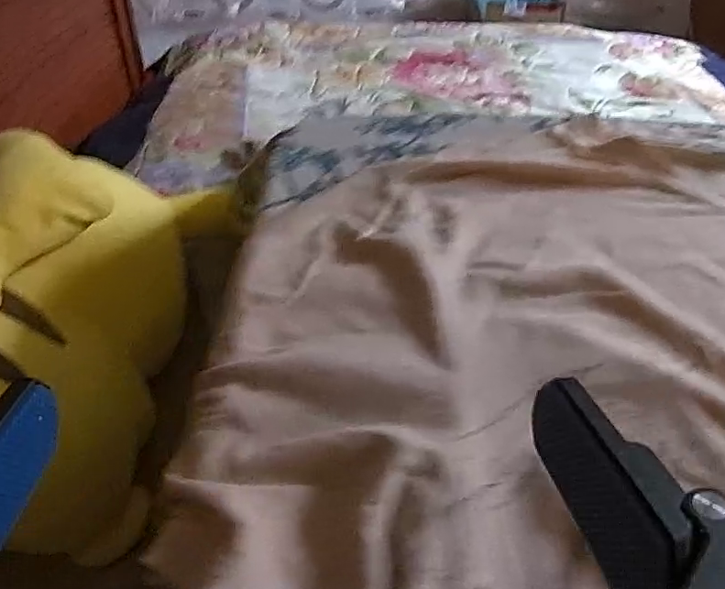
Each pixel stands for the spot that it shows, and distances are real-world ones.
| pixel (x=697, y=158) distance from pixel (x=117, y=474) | 46.3 cm |
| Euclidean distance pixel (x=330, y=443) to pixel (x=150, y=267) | 34.5 cm |
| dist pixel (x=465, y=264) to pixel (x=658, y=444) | 11.7 cm |
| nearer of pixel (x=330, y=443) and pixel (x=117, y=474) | pixel (x=330, y=443) |
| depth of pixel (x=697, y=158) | 31.9 cm |
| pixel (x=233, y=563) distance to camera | 14.3 cm |
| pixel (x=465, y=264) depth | 25.2 cm |
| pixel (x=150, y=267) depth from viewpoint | 47.5 cm |
